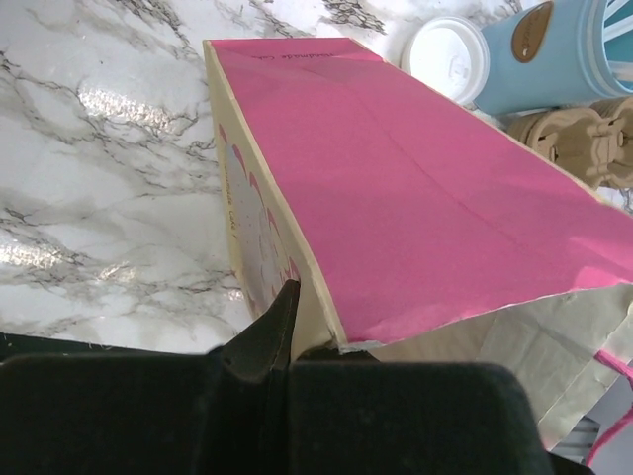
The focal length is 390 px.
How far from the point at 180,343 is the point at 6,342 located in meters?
0.142

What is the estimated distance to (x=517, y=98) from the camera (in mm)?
416

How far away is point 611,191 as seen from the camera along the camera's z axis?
589 mm

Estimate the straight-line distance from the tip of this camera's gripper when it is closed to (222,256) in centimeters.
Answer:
25.0

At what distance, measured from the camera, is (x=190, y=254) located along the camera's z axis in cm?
37.1

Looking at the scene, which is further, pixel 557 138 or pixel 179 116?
pixel 557 138

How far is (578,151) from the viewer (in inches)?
17.52

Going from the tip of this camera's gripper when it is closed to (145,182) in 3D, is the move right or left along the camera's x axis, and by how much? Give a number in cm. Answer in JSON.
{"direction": "left", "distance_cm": 14.9}

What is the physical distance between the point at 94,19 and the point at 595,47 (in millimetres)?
413

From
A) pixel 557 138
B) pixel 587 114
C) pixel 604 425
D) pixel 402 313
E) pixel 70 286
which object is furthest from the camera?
pixel 604 425

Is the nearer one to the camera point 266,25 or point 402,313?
point 402,313

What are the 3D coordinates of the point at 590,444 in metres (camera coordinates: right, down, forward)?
(0.481, 0.358, 0.678)

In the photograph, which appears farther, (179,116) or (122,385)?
(179,116)

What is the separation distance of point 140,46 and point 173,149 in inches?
3.48

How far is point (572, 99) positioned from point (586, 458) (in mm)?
622

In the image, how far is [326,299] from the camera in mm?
111

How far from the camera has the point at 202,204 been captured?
0.367 metres

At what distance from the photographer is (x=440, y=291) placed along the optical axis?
0.119m

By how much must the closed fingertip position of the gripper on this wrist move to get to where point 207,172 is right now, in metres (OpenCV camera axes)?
(-0.099, -0.084, 0.215)

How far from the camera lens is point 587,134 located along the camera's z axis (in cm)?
43.3

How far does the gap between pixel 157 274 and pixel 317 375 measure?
364 millimetres

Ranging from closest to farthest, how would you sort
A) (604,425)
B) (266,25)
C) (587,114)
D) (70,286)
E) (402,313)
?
1. (402,313)
2. (70,286)
3. (266,25)
4. (587,114)
5. (604,425)

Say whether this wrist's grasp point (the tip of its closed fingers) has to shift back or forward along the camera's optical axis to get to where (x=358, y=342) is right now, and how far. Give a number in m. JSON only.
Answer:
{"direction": "back", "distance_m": 0.048}

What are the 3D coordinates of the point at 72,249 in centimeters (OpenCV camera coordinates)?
(-21.4, 0.7, 33.3)

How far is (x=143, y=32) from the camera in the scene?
1.065 feet

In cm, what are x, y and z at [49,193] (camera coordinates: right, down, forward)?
(-22.4, -4.1, 32.0)

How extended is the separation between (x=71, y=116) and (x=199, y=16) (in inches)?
5.46
